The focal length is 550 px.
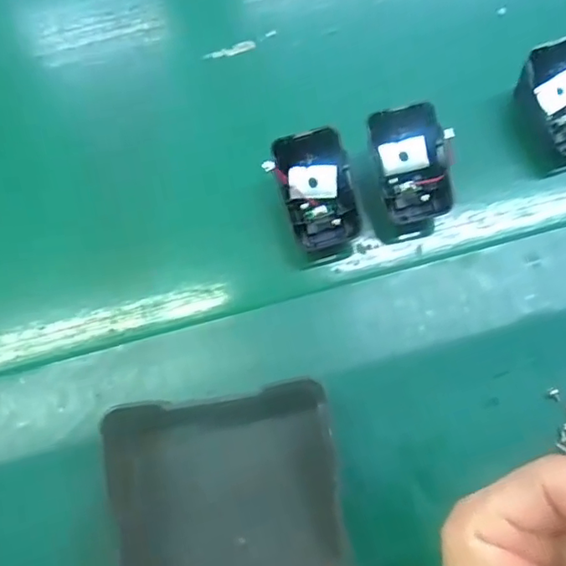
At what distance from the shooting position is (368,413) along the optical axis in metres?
0.315

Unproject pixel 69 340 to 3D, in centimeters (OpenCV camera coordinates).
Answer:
(-13.2, 3.6, 34.0)

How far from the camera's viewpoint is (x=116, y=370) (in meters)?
0.327

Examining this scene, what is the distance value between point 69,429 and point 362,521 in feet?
0.567

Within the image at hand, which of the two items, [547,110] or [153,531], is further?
[547,110]

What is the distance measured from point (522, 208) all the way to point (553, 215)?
19mm

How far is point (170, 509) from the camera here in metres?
0.304

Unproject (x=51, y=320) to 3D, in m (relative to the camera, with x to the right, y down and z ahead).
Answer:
(-0.146, 0.024, 0.347)

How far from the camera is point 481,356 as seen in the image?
1.050 feet

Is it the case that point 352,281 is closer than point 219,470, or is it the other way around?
point 219,470

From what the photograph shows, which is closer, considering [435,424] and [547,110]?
[435,424]

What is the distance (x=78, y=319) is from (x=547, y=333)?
28.4cm

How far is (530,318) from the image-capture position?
0.323 m

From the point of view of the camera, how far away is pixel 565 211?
346 mm

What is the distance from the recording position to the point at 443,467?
305mm

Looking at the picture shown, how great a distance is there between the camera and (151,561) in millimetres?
298

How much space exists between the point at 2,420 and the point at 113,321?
84 millimetres

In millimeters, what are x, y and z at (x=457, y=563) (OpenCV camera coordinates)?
(60, 96, 188)

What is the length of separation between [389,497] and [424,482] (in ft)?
0.069

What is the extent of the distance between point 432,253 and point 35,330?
0.835 ft

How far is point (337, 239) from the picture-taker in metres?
0.343
